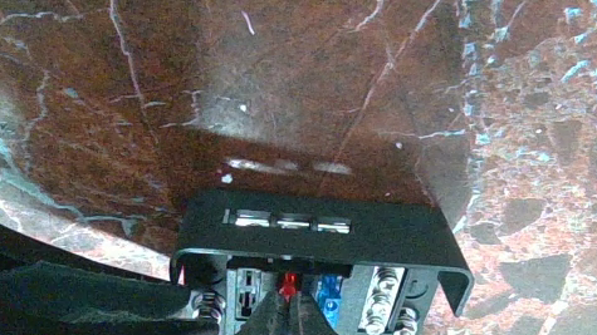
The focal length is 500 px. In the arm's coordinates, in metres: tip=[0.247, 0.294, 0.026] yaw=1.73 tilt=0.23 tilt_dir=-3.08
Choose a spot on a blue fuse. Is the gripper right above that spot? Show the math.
Blue fuse: pixel (329, 295)
Spot straight below the gripper: (274, 236)
Gap right in the image ≈ 0.018 m
Gap up in the image ≈ -0.003 m
Image right, in the arm's axes = (cos(yaw), sin(yaw)) = (cos(1.73), sin(1.73)) = (-0.159, 0.987)
Image up, in the arm's axes = (-sin(yaw), cos(yaw)) = (-0.987, -0.159)
Move = gap right × image right + gap up × image up = 0.018 × (-0.159, 0.987) + (-0.003) × (-0.987, -0.159) = (0.000, 0.018) m
Goal = tip + move = (0.247, 0.294) + (0.000, 0.018) = (0.247, 0.312) m
Length of the move = √(0.000² + 0.018²) = 0.018 m
Lined up (within 0.02 m)? 0.018 < 0.02, so yes
